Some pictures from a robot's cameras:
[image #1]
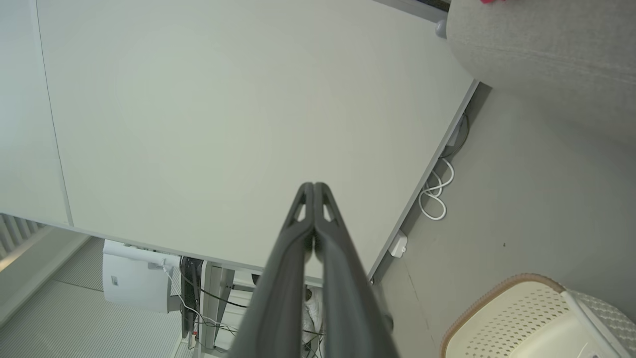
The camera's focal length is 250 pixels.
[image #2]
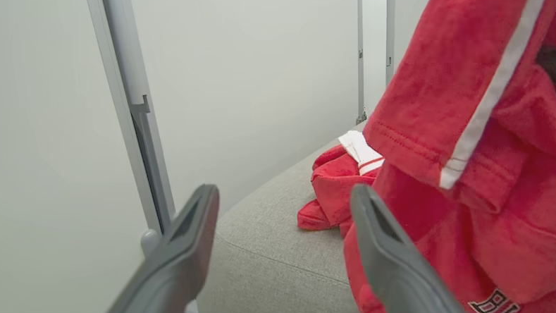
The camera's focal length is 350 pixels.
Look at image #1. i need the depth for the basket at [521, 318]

40.8 cm

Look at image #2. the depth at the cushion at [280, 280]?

40.6 cm

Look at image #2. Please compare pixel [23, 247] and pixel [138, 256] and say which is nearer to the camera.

pixel [23, 247]

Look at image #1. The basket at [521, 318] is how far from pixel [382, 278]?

68.2 cm

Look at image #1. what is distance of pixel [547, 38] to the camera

19.3 cm

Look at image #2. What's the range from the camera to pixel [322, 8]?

114.0 cm

